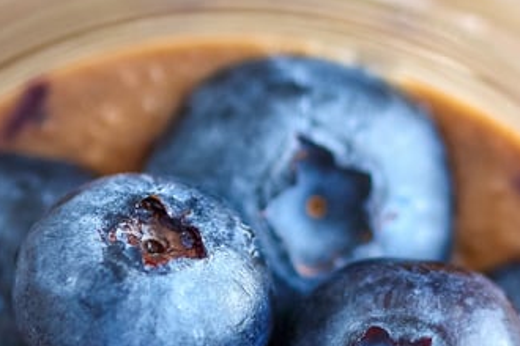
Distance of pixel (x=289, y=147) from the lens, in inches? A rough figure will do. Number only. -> 5
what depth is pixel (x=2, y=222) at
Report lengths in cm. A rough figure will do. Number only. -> 14
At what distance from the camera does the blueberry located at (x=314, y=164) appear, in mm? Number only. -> 138
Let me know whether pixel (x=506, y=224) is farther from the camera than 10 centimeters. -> Yes
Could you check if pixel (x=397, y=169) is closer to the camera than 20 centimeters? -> Yes
